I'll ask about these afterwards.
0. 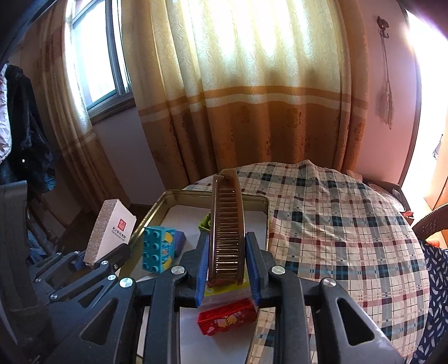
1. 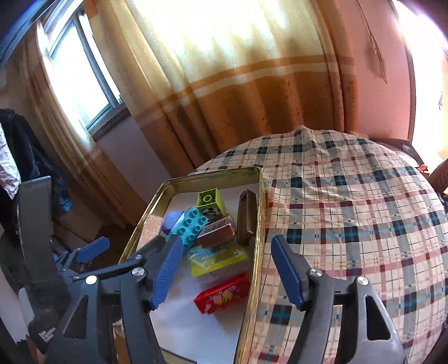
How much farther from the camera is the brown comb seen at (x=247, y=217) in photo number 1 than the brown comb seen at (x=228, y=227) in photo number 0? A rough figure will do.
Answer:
3 inches
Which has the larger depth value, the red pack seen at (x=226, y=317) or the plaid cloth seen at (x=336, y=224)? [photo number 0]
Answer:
the plaid cloth
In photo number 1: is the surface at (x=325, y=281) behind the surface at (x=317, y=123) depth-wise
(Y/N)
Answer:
N
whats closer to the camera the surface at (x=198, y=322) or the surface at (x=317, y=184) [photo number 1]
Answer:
the surface at (x=198, y=322)
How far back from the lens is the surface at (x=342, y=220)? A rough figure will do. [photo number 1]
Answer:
~8 inches
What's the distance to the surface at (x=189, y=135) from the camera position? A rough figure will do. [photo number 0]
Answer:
~28 inches
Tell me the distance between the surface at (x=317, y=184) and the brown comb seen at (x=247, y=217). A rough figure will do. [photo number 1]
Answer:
~6 inches
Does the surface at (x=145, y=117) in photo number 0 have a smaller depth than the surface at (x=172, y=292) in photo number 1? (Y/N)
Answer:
N
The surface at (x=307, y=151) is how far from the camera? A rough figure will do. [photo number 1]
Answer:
~13 inches
